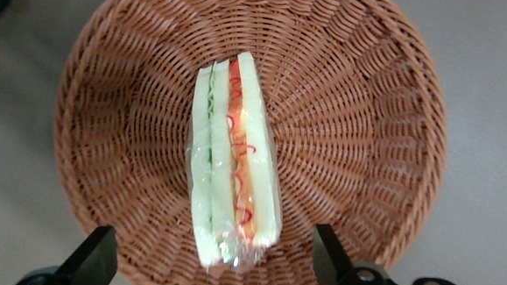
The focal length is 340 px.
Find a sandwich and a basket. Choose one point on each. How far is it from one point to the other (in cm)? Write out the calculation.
Sandwich: at (235, 165), depth ≈ 20.9 cm
Basket: at (354, 81), depth ≈ 28.5 cm
Difference across the image ≈ 11.2 cm
Depth difference = 28.5 − 20.9 = 7.6 cm
Total distance = √(difference across the image² + depth difference²) = √(11.2² + 7.6²) = 13.5 cm
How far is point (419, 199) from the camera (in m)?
0.25
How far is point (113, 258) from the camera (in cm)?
14.3
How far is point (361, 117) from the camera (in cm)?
28.8
